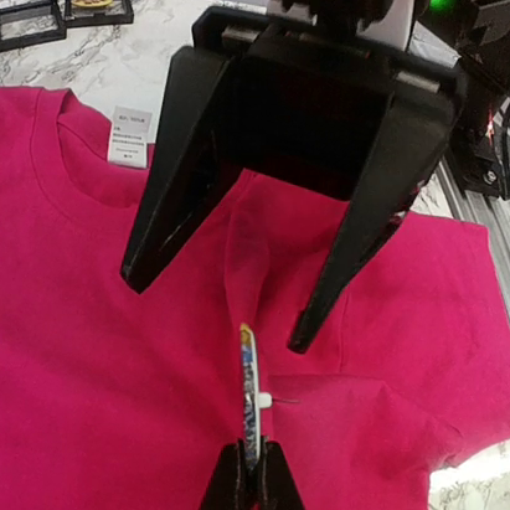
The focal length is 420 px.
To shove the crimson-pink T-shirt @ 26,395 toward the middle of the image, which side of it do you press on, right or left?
left
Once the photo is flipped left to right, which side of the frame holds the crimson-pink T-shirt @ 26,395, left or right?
right
